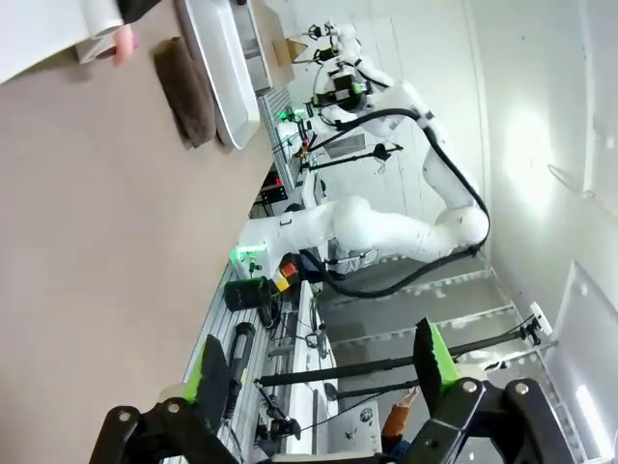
Query: So how far away from us is the spot at pixel (183, 324) in this picture in m?
Result: 0.4
Query: Let me know the depth of the spot at pixel (522, 191). [m]
Result: 2.9
Query: Is the spot at pixel (392, 192) in front of the spot at pixel (551, 70), as seen from the camera? Return a boolean.
Result: false
Query: Depth of the spot at pixel (462, 102) from the viewer in m?
Result: 3.5
Query: How far back from the lens is the spot at pixel (439, 372) in m?
Result: 0.1
